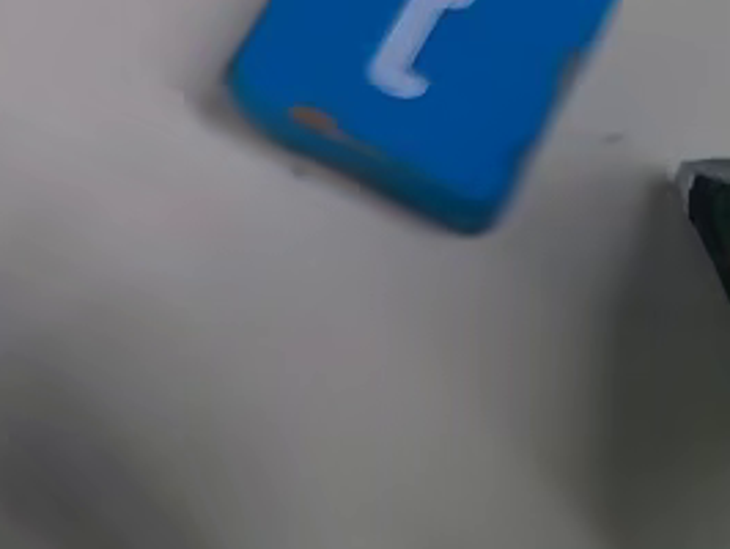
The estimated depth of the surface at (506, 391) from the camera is 4.2 in.
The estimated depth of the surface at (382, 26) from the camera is 4.2 in.
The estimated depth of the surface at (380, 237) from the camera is 4.3 in.
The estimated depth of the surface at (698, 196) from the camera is 3.9 in.
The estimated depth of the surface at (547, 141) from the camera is 4.4 in.
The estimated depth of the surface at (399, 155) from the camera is 4.1 in.
